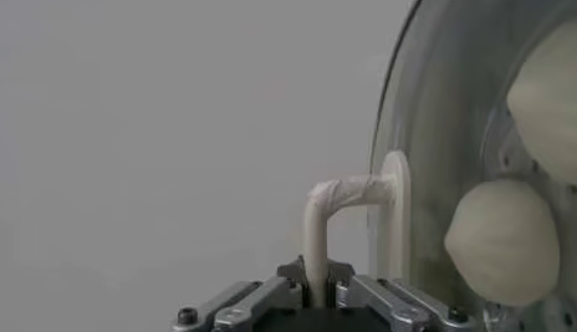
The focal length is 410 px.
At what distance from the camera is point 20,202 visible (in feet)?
1.441

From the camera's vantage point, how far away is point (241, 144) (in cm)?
47.7

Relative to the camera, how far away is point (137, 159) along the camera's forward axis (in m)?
0.469

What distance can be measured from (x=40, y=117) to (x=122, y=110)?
84 mm

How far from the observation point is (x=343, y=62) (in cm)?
47.8

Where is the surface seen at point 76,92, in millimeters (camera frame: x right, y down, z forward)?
(-231, -80, 445)

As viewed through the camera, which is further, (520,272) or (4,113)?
(4,113)

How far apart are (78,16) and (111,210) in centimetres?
21.6

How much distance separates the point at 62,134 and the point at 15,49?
0.102m

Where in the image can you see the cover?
(437, 180)

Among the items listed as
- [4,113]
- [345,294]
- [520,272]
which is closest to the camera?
[345,294]

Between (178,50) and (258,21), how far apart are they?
0.096m

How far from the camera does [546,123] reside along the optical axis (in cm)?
20.2

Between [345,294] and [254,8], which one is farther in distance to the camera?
[254,8]

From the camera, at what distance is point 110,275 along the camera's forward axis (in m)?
0.470

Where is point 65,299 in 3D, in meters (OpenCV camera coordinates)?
(-0.254, 0.151, 0.461)

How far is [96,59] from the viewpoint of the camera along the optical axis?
1.469 feet

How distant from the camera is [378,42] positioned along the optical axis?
481 millimetres
